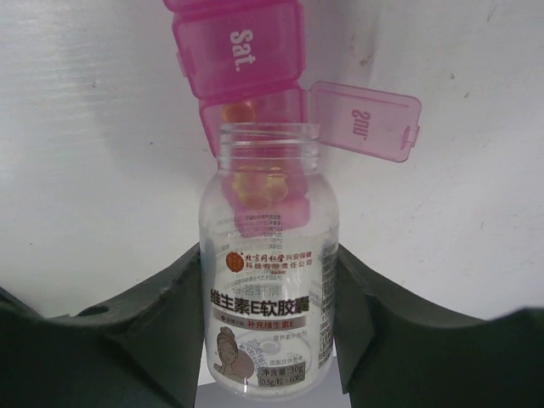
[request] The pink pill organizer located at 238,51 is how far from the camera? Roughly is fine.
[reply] ~4 inches
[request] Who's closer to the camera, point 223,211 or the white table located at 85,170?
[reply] Point 223,211
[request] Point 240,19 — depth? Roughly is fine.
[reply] ~4 inches
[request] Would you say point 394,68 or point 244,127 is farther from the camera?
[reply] Point 394,68
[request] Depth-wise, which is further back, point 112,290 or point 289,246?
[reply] Point 112,290
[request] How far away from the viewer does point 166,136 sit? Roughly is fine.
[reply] ~6 inches
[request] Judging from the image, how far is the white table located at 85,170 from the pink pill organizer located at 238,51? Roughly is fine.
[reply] ~4 inches
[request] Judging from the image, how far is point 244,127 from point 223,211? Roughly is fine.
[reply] ~1 inch
